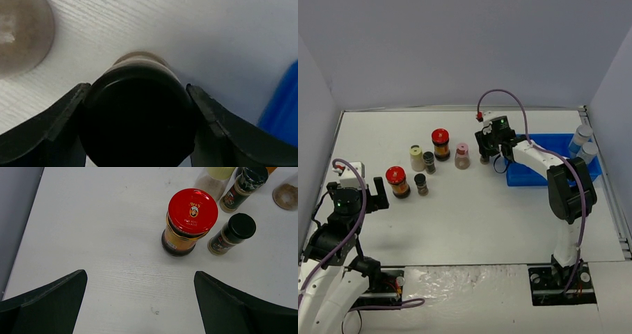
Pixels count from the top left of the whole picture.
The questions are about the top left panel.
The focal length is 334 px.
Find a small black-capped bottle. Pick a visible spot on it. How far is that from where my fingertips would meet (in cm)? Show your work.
Where the fingertips would meet: pixel (137, 90), depth ≈ 14.9 cm
Small black-capped bottle: pixel (137, 134), depth ≈ 11.5 cm
Forward = object depth - fingertip depth = 11.5 - 14.9 = -3.4 cm
Right of the fingertips ≈ 0.0 cm
Down from the fingertips ≈ 1.0 cm
Straight-line distance = √(forward² + right² + down²) = √((-3.4)² + 0.0² + 1.0²) = 3.5 cm
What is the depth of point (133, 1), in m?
0.215
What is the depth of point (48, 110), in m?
0.110
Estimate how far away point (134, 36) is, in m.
0.216
